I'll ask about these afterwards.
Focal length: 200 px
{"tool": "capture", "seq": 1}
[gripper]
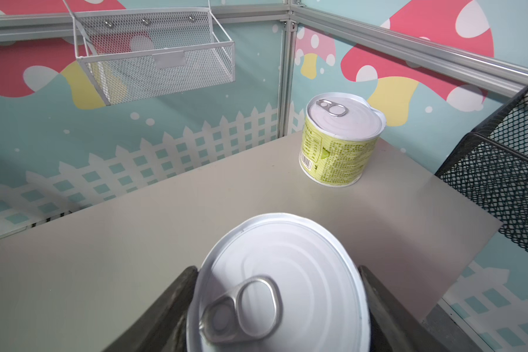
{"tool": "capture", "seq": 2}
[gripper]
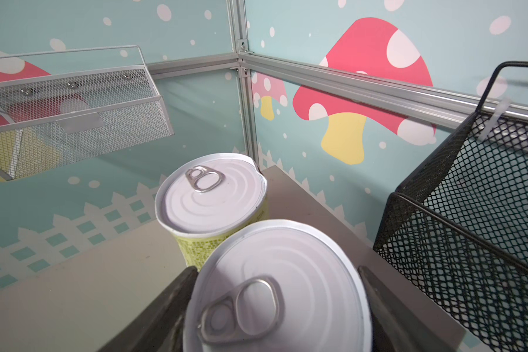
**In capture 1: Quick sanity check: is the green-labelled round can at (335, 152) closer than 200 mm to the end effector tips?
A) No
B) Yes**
B) Yes

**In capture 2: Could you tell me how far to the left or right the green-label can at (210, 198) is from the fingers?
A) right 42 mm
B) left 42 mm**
B) left 42 mm

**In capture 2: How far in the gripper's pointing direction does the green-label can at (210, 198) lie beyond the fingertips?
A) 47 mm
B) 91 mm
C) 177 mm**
A) 47 mm

